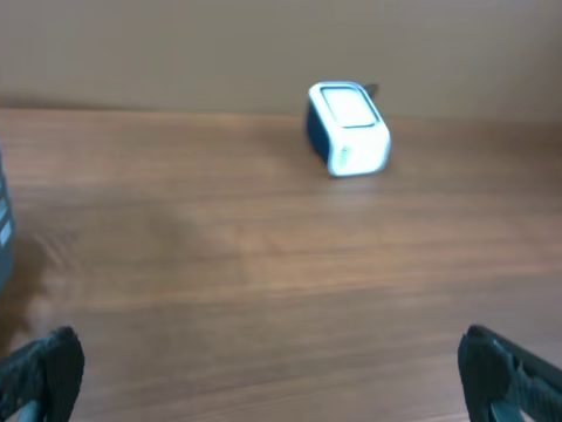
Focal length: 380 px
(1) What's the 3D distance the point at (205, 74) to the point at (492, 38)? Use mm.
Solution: approx. 496mm
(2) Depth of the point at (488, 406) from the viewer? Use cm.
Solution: approx. 8.4cm
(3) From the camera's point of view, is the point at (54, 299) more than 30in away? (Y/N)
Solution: N
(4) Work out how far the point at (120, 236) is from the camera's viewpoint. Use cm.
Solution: approx. 39.0cm
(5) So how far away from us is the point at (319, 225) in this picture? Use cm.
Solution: approx. 44.9cm
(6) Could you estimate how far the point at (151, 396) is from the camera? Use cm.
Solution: approx. 27.2cm
